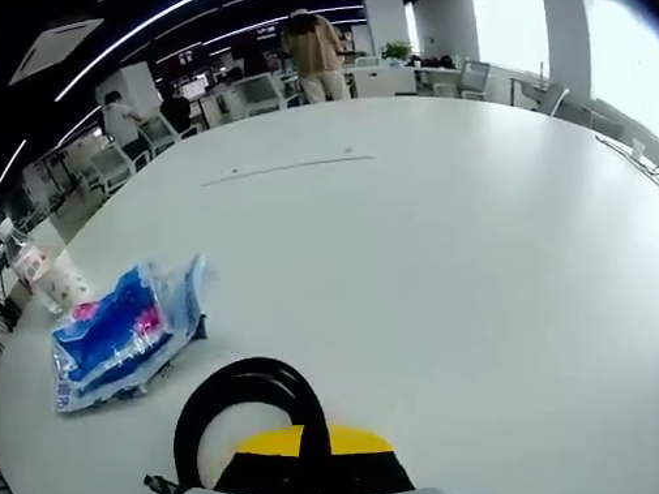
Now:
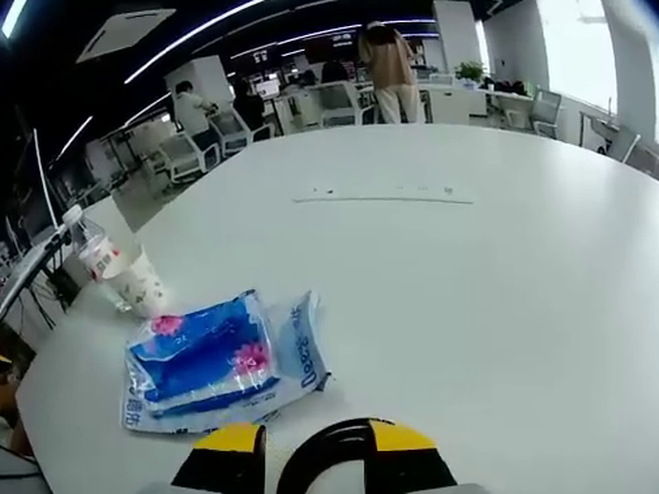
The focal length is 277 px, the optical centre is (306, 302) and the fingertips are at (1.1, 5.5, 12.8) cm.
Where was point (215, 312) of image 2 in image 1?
[118, 286]
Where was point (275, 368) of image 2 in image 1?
[168, 324]
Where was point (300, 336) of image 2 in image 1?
[187, 292]
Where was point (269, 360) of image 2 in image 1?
[161, 318]
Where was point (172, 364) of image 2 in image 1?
[87, 341]
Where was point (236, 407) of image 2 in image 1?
[139, 369]
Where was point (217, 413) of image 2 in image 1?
[124, 379]
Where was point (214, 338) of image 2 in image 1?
[116, 307]
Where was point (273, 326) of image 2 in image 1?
[169, 290]
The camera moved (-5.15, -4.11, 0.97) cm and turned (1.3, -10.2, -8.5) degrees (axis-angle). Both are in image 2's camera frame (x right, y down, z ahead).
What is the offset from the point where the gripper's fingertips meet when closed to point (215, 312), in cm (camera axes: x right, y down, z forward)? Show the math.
Same point in image 1: (118, 286)
Lens distortion: too large to triangulate
Depth by eye ≈ 24.7 cm
Right of the camera ≈ -8.4 cm
Down from the camera ≈ 0.9 cm
From the fingertips = (right, down, depth) - fingertips = (-8.4, 0.9, 24.7) - (1.1, 5.5, 12.8) = (-9.5, -4.6, 11.9) cm
Between the fingers? no
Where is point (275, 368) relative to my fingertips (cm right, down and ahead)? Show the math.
Same point in image 1: (168, 324)
Lens distortion: noticeable, but triangulation still works here
Without the rotation = (168, 324) rotated by (-1.3, 10.2, 8.5) degrees = (223, 313)
Disparity in y = 313 - 368 = -55 px
Pixels from centre = 313 - 302 = 11 px
Depth = (focal length × move down - pixels from centre × move ahead) / disparity = (277 × (-4.11) - 11 × 0.97) / (-55) = (-1138.47 - 10.67) / (-55) = -1149.14 / (-55) = 20.9 cm
Right of the camera = (x - centre x) × depth / focal length = (275 - 306) × 20.9 / 277 = -2.3 cm
Down from the camera = (y - centre y) × depth / focal length = (368 - 302) × 20.9 / 277 = 5.0 cm
From the fingertips = (right, down, depth) - fingertips = (-2.3, 5.0, 20.9) - (1.1, 5.5, 12.8) = (-3.4, -0.5, 8.1) cm
Between the fingers? no
